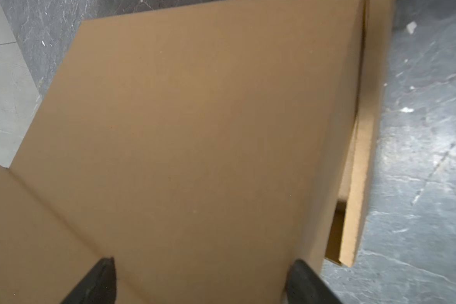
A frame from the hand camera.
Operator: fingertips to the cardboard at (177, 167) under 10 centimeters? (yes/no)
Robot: Yes.
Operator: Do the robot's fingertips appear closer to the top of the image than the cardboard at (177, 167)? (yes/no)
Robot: No.
